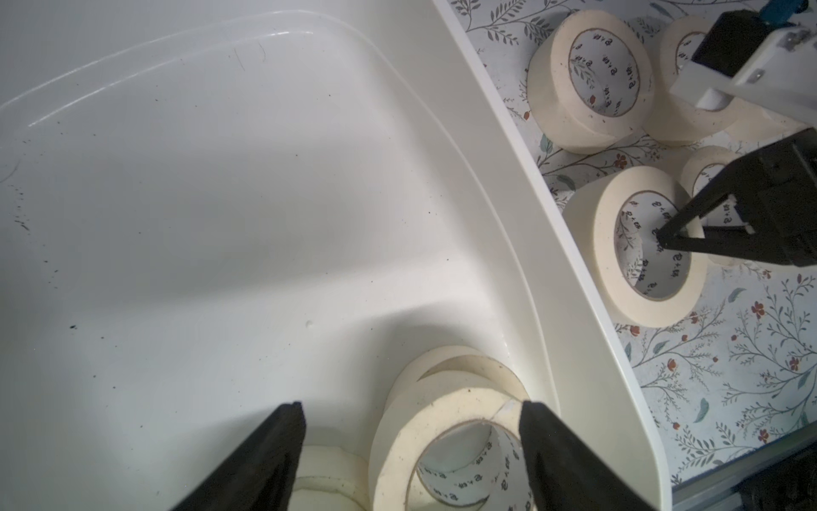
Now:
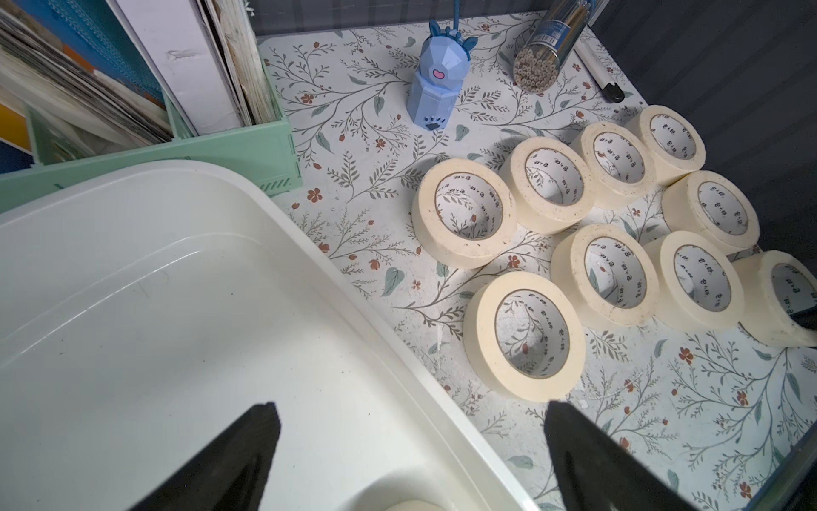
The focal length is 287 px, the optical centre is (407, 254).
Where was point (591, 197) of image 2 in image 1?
[737, 111]
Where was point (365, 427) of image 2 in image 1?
[441, 270]
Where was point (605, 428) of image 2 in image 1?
[658, 348]
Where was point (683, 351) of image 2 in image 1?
[757, 306]
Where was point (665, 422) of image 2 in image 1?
[715, 359]
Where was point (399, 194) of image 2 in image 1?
[519, 43]
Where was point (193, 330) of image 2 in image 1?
[285, 119]
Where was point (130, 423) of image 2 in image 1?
[220, 191]
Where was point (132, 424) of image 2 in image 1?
[222, 192]
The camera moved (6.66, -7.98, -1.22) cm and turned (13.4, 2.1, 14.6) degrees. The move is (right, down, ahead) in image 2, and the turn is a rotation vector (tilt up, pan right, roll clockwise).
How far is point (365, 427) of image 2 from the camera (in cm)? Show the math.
Same point in image 1: (441, 270)
Lens distortion: small, but non-square pixels can throw off triangulation
Estimated depth ≈ 25.2 cm
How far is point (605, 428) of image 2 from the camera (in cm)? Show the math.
Same point in image 1: (658, 348)
Lens distortion: small, but non-square pixels can throw off triangulation
Estimated depth ≈ 29.4 cm
